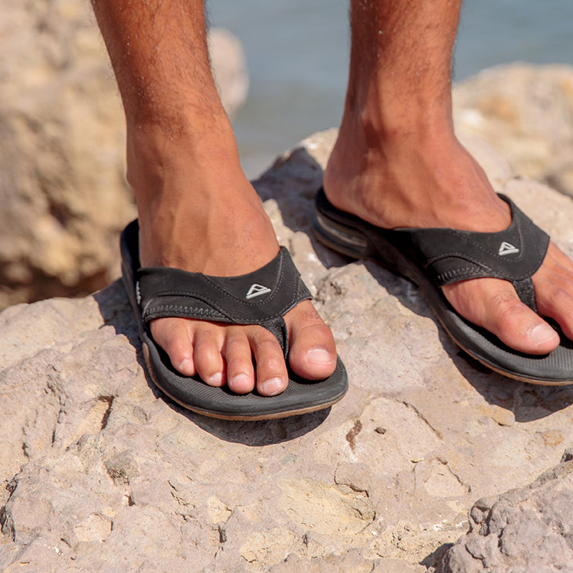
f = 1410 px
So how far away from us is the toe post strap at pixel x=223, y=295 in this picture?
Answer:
Around 869 mm.
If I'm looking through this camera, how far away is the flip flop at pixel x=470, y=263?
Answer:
Around 900 mm.
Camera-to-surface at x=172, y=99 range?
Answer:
Around 876 mm.
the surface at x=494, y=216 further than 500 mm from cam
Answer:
Yes.
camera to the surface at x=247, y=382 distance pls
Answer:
Around 831 mm.
